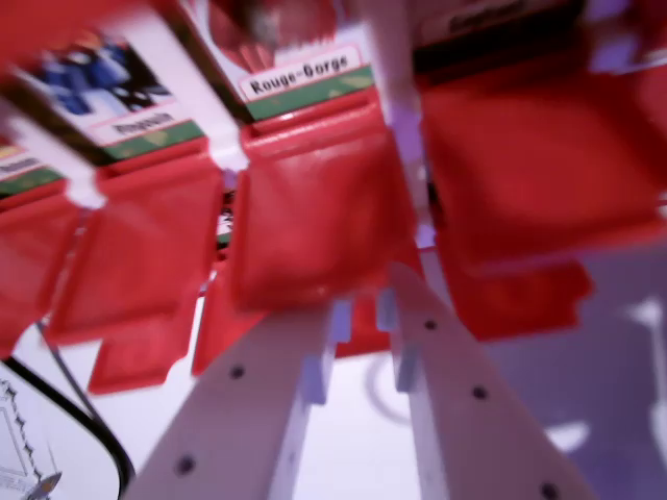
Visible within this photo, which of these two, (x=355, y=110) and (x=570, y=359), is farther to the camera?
(x=570, y=359)

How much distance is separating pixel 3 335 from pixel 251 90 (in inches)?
2.35

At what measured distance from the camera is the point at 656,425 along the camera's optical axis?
11.4 cm

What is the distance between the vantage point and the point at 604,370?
0.112 meters

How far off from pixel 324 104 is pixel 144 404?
0.145 metres

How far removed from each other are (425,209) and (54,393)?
165mm

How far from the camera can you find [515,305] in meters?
0.076

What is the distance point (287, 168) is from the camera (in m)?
0.062

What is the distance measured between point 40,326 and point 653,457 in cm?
23.1

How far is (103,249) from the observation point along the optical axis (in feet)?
0.206

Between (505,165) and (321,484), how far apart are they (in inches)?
5.97

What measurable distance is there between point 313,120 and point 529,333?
0.059m

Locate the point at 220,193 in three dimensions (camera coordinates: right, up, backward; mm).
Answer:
(-21, 8, -65)

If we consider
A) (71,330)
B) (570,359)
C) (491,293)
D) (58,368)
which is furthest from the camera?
(58,368)

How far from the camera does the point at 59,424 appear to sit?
0.524 ft

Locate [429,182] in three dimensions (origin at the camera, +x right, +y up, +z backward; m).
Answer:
(0.022, 0.013, -0.085)

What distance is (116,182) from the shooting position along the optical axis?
0.070m

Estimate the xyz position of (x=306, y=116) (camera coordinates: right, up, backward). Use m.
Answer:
(-0.005, 0.022, -0.065)

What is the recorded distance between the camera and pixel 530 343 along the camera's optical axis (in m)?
0.114

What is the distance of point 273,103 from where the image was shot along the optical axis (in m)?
0.065

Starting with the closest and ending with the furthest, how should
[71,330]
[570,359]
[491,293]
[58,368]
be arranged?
[71,330] → [491,293] → [570,359] → [58,368]

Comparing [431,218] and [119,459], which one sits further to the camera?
[119,459]

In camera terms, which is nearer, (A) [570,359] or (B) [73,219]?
(B) [73,219]
